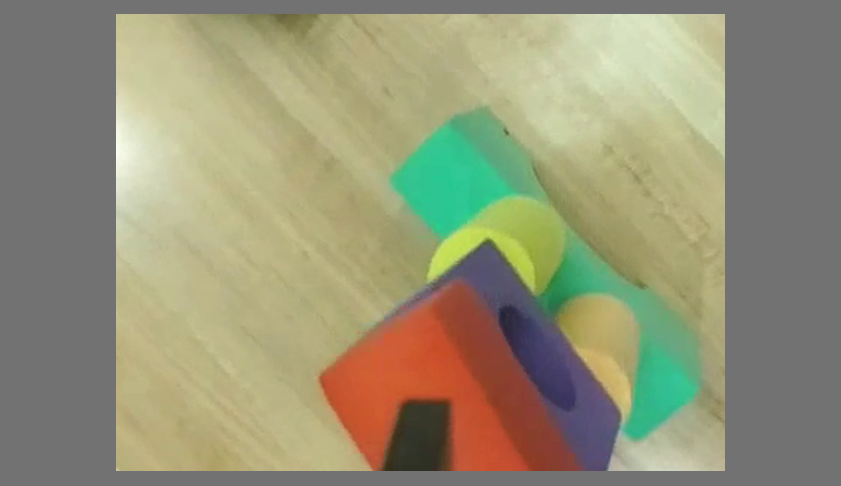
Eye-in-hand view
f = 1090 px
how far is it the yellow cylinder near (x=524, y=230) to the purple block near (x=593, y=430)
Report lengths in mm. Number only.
88

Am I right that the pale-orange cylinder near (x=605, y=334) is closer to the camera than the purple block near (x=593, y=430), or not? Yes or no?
no

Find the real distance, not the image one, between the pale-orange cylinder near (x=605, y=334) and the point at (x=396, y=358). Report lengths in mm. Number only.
144

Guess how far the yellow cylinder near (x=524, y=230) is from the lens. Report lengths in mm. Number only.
391

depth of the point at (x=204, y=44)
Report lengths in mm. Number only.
547

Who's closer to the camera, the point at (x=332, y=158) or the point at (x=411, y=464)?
point at (x=411, y=464)

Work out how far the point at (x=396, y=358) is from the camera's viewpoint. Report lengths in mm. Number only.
266

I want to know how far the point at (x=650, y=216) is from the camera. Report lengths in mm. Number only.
507

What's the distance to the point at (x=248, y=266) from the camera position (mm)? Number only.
564

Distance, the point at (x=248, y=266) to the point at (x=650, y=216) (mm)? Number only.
203

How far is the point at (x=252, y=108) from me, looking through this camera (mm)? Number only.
548

